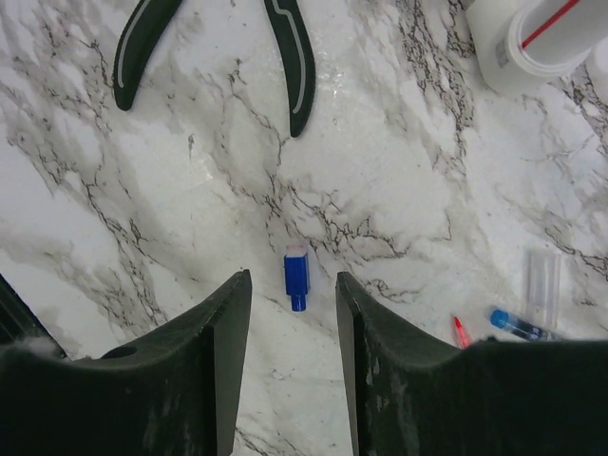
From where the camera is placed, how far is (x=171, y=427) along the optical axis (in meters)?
0.063

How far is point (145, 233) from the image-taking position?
237 millimetres

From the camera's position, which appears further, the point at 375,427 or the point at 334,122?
the point at 334,122

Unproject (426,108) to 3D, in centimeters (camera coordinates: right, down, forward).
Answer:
(6.5, -6.7, 20.4)

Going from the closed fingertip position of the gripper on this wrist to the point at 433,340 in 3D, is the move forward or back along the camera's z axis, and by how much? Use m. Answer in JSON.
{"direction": "back", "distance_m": 0.071}

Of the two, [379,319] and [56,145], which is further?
[56,145]

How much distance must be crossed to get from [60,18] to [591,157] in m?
0.318

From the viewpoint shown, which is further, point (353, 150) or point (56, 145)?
point (56, 145)

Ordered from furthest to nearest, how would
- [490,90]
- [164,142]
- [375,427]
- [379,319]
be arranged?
[164,142] > [490,90] > [379,319] > [375,427]

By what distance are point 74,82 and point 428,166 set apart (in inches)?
8.76

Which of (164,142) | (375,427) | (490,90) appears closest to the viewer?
(375,427)

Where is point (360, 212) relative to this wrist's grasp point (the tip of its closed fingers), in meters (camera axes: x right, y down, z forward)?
(0.037, -0.030, 0.067)

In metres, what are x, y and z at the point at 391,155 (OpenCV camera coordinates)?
(0.048, -0.042, 0.210)

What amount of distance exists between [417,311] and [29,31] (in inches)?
11.57

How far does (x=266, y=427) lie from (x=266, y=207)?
144 mm

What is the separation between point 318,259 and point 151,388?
0.562 ft

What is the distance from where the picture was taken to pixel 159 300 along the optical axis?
9.52 inches

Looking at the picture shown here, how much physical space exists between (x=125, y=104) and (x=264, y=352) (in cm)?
17.4

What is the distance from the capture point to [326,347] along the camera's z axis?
23.0cm

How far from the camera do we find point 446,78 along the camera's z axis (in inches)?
7.89

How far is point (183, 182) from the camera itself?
229 millimetres

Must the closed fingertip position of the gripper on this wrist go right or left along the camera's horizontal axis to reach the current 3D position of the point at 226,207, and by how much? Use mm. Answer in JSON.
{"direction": "left", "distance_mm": 43}

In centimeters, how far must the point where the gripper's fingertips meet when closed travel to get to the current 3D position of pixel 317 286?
7.9

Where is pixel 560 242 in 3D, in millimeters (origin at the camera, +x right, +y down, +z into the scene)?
(139, 7, 203)

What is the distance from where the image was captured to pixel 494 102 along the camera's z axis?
0.651 ft

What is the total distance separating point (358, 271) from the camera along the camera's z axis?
0.724ft

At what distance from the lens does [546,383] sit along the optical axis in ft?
0.099
